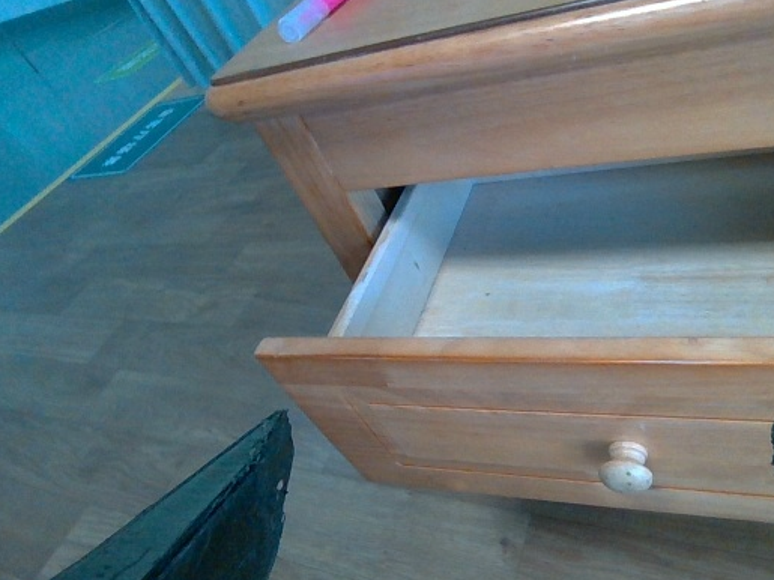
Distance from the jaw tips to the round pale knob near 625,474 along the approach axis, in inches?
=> 4.6 inches.
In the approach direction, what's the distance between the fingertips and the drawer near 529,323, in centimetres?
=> 26.8 centimetres.
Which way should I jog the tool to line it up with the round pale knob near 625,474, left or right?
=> Right.
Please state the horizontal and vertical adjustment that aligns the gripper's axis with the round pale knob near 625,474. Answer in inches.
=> Right: 2.3 inches and down: 5.4 inches.
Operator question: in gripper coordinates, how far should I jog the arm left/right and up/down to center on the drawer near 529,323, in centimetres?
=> Right: 2.6 centimetres and down: 15.3 centimetres.
